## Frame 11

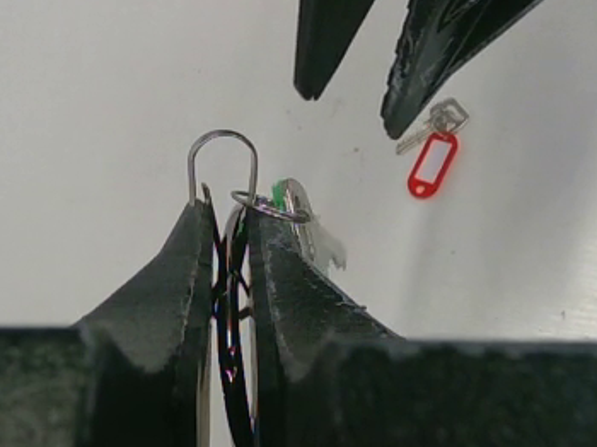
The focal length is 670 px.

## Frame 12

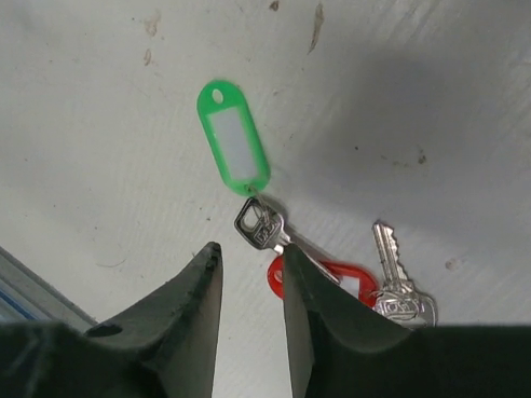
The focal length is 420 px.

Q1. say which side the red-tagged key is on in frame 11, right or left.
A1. right

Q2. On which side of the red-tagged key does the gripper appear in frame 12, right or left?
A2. left

